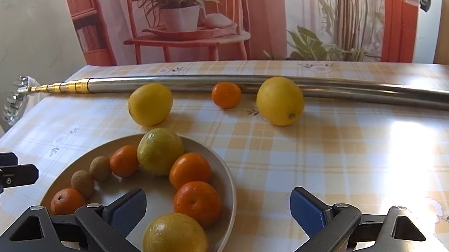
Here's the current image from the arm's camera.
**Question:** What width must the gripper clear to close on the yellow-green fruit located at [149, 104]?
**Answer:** About 2.4 in across.

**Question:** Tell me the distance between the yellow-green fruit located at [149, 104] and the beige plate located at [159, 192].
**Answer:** Roughly 4.9 in.

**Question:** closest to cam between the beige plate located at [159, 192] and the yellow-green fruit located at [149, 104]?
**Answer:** The beige plate is closer.

